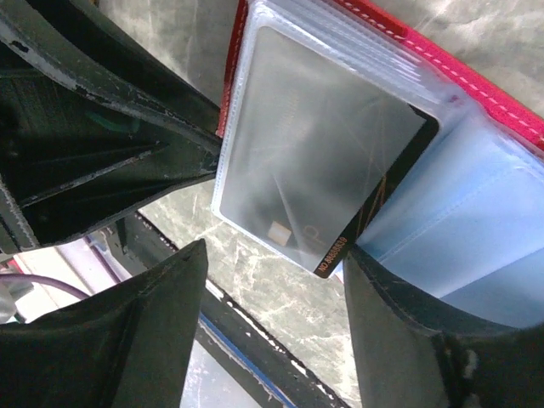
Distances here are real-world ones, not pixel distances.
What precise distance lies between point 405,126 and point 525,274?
51 mm

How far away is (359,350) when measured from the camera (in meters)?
0.117

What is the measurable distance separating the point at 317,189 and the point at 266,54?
0.045 meters

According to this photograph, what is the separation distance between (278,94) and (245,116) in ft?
0.054

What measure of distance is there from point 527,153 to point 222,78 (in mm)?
122

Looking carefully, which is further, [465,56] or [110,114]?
[110,114]

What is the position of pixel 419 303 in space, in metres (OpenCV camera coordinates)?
(0.033, 0.022, 0.081)

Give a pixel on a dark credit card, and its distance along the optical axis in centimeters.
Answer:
[320, 161], 11.6 centimeters

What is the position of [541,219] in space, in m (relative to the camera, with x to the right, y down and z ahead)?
(0.066, 0.004, 0.087)

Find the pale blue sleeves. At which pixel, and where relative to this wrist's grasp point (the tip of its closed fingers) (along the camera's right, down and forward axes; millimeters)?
[507, 229], offset (61, -11, -56)

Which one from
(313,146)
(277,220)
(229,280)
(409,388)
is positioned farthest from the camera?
(229,280)

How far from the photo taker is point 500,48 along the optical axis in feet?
0.284

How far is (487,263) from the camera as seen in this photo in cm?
10.2

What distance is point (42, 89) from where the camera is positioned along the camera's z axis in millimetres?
99

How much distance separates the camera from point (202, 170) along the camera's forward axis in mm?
151

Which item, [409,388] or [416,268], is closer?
[409,388]

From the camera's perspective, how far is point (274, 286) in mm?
221

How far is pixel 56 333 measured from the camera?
0.057 m

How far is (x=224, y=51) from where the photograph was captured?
0.153 metres
